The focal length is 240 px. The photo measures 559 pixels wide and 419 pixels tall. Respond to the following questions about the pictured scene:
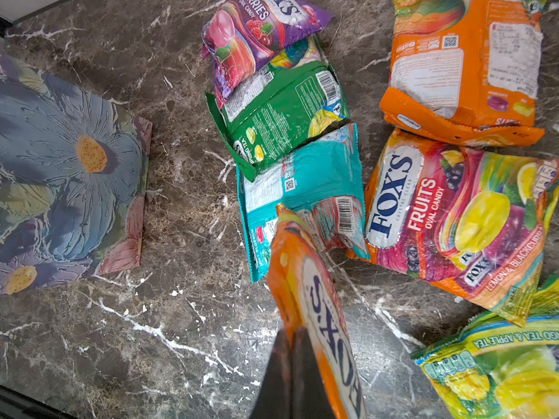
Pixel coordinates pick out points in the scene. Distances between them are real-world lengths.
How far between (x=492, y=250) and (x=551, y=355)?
8.4 cm

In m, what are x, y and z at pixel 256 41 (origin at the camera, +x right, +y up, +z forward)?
(-0.024, 0.172, 0.256)

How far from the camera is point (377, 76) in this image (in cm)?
25.2

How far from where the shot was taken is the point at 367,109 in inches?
10.02

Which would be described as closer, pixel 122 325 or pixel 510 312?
pixel 510 312

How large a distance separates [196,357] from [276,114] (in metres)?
0.316

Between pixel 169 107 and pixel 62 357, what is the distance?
45.0 centimetres

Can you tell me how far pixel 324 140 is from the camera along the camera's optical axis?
24.4 cm

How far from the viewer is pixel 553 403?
16.6cm

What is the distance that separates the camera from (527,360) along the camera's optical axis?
0.176m

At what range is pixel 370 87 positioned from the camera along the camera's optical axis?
254 mm

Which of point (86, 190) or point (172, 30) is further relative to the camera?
point (172, 30)

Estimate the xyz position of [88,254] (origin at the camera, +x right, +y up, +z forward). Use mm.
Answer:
(-221, -49, 288)

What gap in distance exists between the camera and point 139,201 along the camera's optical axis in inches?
14.12

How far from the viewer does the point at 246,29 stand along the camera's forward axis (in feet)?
0.849

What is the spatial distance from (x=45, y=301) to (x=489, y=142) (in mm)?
706

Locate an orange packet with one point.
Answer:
[317,297]

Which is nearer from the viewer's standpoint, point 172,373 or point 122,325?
point 172,373
